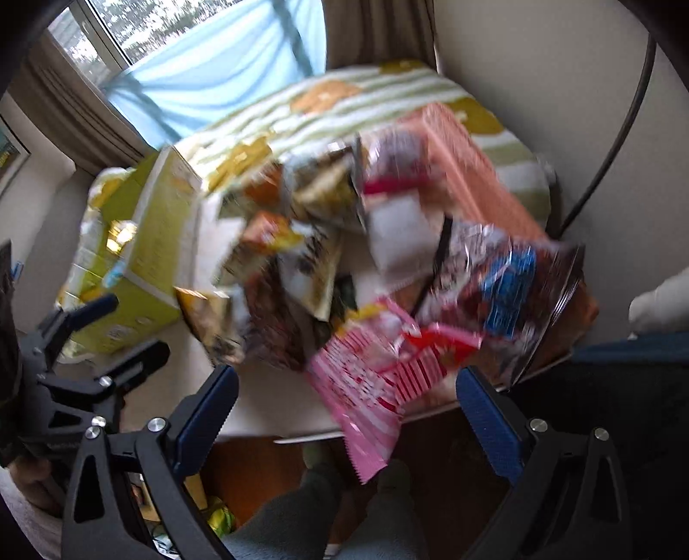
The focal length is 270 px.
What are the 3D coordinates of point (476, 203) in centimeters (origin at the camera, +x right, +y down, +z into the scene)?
(15.2, -10.5, 26.3)

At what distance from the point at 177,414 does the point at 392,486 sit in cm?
87.0

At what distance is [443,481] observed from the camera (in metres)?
0.70

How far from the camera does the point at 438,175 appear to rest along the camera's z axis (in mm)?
272

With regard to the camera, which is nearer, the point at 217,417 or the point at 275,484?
the point at 217,417

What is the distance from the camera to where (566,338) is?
149 mm

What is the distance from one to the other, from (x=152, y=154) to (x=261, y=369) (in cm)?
44.4

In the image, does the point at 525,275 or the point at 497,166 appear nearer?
the point at 525,275

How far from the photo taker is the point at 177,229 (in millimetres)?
321

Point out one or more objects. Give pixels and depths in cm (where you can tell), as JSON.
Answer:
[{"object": "black cable", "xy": [628, 125]}, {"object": "orange cloth", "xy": [465, 163], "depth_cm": 25.5}]

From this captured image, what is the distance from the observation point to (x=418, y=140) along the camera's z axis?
10.86 inches

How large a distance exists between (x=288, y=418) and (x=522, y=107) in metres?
1.04

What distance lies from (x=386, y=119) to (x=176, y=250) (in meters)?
0.68

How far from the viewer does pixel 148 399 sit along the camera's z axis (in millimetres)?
281

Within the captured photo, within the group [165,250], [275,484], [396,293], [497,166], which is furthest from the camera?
[275,484]

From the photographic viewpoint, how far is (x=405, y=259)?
233 millimetres

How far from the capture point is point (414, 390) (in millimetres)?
164

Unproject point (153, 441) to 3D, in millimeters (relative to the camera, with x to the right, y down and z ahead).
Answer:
(-56, 43, 53)
